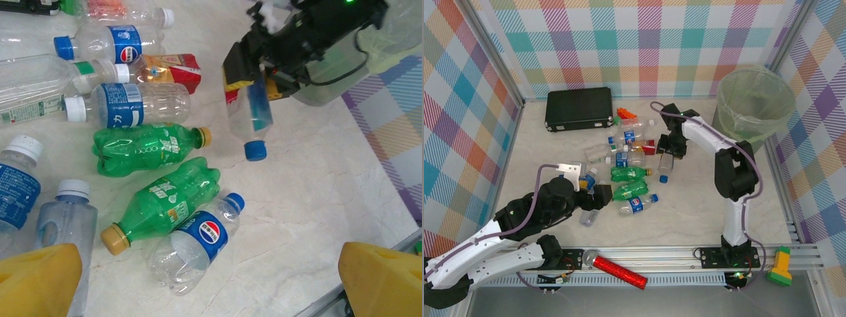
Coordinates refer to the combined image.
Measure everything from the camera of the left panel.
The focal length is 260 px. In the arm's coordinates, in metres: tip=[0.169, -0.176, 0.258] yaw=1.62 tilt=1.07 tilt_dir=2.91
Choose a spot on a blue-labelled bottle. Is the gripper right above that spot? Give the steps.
Blue-labelled bottle: pixel (198, 241)
Spot straight below the gripper: (106, 295)
Offset right in the image ≈ 0.079 m
Offset up in the image ≈ 0.053 m
Image right, in the arm's axes = (cos(yaw), sin(yaw)) = (cos(1.62), sin(1.62)) = (-0.049, 0.999)
Image up, in the arm's axes = (-sin(yaw), cos(yaw)) = (-0.999, -0.049)
Move = offset right · image right + offset up · image up = 0.079 · (-0.049, 0.999) + 0.053 · (-0.999, -0.049) = (-0.057, 0.076) m
New position = tip + move = (0.169, -0.176) + (-0.057, 0.076) = (0.112, -0.100) m
Length of the move = √((-0.057)² + 0.076²) = 0.095 m
Lined up (within 0.02 m)? 0.095 ≥ 0.02, so no
